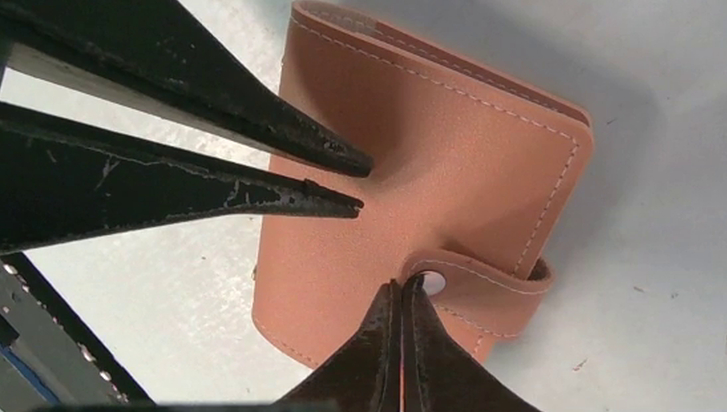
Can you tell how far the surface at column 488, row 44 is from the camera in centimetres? around 13.6 cm
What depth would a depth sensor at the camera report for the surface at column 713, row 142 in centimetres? around 12.3 cm
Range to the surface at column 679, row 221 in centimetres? around 13.4 cm
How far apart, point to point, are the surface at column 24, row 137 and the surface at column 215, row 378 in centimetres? around 19.9 cm
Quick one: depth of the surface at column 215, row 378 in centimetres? around 25.3 cm
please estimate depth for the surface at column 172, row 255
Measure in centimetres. around 22.5 cm
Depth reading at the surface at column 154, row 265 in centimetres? around 23.2 cm
